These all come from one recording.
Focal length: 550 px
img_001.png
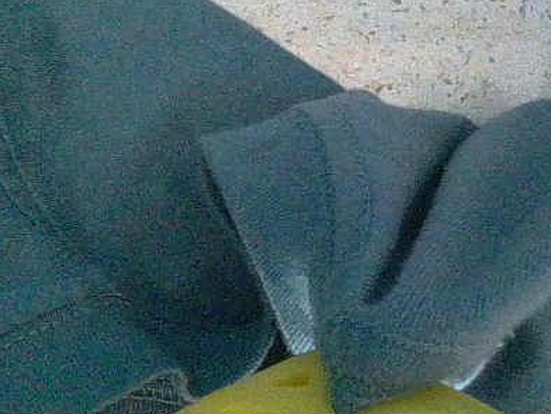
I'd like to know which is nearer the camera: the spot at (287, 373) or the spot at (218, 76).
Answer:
spot at (287, 373)
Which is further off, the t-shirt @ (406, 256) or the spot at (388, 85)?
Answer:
spot at (388, 85)
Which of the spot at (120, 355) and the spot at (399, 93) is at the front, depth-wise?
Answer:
spot at (120, 355)
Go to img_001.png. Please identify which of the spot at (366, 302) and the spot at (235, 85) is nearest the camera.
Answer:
spot at (366, 302)
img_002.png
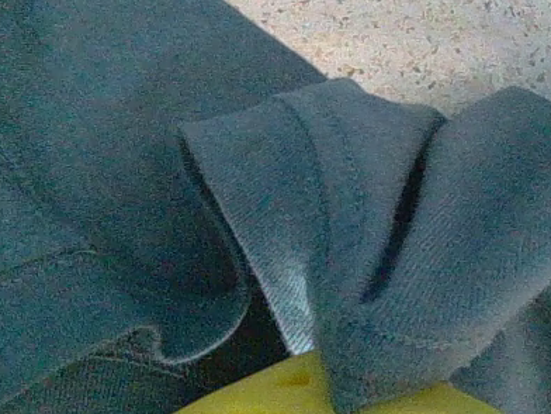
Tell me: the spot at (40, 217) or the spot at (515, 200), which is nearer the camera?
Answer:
spot at (515, 200)
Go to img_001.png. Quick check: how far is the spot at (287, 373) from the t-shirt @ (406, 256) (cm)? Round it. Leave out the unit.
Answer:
3
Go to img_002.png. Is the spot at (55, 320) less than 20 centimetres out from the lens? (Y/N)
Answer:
Y
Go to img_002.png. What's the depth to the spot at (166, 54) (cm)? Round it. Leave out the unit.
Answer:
17
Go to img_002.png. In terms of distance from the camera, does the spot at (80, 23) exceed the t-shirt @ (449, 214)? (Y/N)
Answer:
Y
